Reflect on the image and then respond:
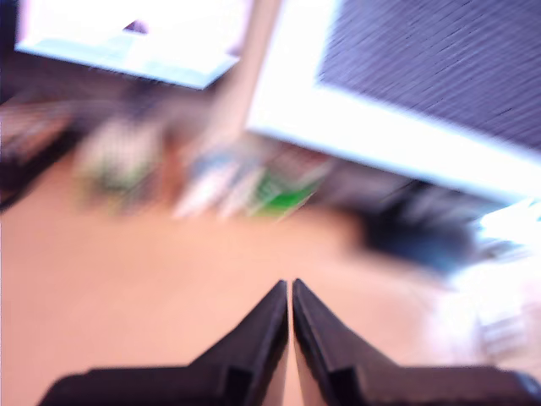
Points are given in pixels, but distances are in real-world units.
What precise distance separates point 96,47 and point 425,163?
420 mm

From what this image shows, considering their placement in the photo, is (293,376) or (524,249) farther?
(524,249)

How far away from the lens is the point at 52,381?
0.253 meters

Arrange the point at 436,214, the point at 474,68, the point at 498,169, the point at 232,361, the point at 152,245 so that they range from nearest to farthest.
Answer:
the point at 232,361 → the point at 152,245 → the point at 474,68 → the point at 498,169 → the point at 436,214

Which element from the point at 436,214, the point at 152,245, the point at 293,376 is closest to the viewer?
the point at 293,376

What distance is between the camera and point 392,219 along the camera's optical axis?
25.67 inches

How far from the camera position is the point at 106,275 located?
355mm

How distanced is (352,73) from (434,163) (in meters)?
0.160

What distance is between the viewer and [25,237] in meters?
0.370

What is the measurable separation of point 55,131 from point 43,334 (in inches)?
12.56

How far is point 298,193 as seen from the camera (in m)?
0.577

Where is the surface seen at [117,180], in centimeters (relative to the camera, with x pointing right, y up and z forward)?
(-17.8, 3.3, 41.9)

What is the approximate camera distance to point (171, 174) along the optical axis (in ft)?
1.563

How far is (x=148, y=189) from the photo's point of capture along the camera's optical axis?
0.477 m

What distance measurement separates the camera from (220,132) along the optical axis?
2.008 feet

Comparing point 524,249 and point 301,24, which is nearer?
point 301,24

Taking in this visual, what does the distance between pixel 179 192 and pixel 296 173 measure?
17.8 cm

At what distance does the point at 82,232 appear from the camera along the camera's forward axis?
1.324 ft

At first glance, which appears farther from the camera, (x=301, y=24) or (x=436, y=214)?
(x=436, y=214)

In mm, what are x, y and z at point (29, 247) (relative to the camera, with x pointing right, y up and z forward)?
(-234, -35, 358)

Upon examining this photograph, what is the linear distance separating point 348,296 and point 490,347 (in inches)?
6.49

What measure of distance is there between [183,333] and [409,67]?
38.9 centimetres

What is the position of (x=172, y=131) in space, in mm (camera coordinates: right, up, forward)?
(-171, 125, 607)
